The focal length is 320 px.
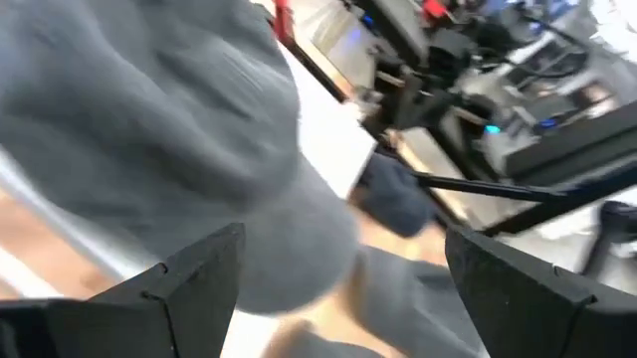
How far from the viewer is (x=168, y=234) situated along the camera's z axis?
167 millimetres

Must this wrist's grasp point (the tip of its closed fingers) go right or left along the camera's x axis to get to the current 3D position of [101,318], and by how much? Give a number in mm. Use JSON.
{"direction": "left", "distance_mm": 41}

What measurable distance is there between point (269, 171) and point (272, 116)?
0.095ft

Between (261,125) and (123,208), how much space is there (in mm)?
77

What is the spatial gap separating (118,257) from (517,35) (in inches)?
19.73

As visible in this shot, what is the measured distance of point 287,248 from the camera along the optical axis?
0.630 ft

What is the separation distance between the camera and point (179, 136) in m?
0.139

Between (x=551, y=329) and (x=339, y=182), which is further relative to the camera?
(x=339, y=182)

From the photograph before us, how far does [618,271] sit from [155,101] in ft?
3.316

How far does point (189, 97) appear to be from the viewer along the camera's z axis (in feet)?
0.478

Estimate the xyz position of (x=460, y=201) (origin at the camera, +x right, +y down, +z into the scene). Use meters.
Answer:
(0.366, 0.051, 0.846)

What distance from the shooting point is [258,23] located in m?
0.169

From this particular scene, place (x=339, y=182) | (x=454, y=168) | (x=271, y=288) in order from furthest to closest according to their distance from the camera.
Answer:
(x=454, y=168), (x=339, y=182), (x=271, y=288)

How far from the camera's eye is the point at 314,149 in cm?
33.7

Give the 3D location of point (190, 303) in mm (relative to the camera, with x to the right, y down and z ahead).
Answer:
(-28, 26, 69)

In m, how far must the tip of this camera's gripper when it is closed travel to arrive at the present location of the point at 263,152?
0.078

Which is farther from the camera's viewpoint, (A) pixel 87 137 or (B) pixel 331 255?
(B) pixel 331 255

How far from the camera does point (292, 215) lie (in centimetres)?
19.3

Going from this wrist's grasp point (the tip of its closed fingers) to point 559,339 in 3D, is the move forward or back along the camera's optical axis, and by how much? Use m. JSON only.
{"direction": "back", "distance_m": 0.047}

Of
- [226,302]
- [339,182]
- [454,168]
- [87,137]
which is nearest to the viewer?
[226,302]

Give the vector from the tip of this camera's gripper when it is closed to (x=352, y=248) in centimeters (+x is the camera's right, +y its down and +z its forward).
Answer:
(1.3, 2.8, 12.2)

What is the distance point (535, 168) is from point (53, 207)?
469.0 centimetres

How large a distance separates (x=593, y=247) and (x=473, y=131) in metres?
0.581

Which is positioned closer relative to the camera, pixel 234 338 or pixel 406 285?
pixel 234 338

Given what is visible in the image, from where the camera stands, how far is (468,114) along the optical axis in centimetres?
45.0

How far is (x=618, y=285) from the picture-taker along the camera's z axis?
0.750 metres

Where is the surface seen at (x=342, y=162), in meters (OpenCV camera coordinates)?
(0.024, -0.021, 0.357)
